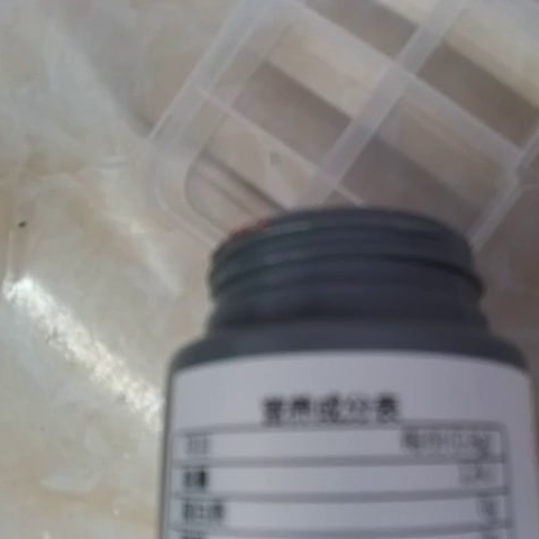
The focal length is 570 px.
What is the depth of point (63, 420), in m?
0.141
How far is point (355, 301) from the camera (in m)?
0.066
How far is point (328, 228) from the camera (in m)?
0.069
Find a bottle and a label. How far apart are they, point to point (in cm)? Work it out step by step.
Bottle: at (348, 403), depth ≈ 5.5 cm
Label: at (323, 444), depth ≈ 5.4 cm
Gap across the image ≈ 0.4 cm
Depth gap = 5.5 − 5.4 = 0.1 cm
Distance = √(gap across the image² + depth gap²) = √(0.4² + 0.1²) = 0.4 cm
